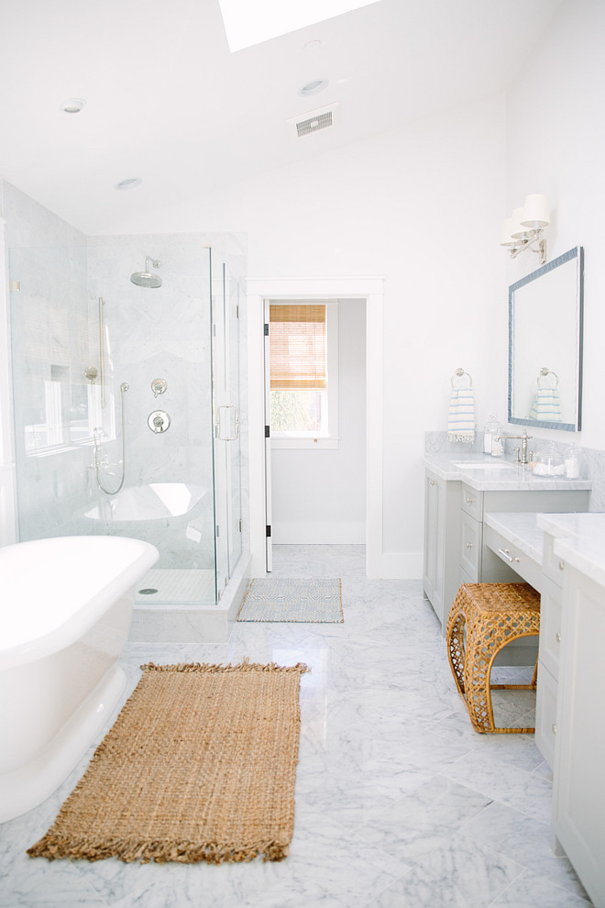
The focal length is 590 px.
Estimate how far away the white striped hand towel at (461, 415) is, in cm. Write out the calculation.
Opposite edges: (464, 388), (462, 442)
Actual size ≈ 34.6 cm
Size in the image = sqrt((464 - 462)^2 + (442 - 388)^2) = 54 px
Distance from the camera = focal length * actual size / size in the image = 590 * 34.6 / 54 = 378.0 cm
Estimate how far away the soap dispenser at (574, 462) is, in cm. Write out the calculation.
Opposite edges: (572, 444), (574, 479)
Actual size ≈ 15.6 cm
Size in the image = sqrt((574 - 572)^2 + (479 - 444)^2) = 35 px
Distance from the camera = focal length * actual size / size in the image = 590 * 15.6 / 35 = 263.0 cm
